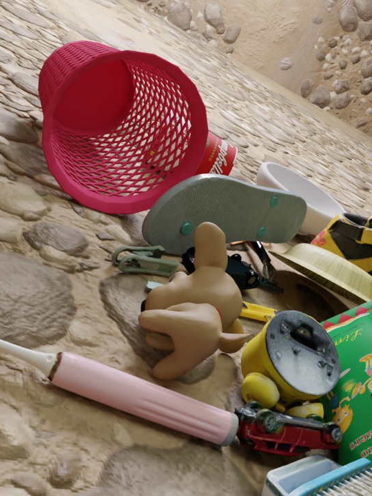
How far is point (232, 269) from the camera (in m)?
0.700
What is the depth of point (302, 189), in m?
1.050
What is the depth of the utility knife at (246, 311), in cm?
67.9
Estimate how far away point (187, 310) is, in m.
0.490
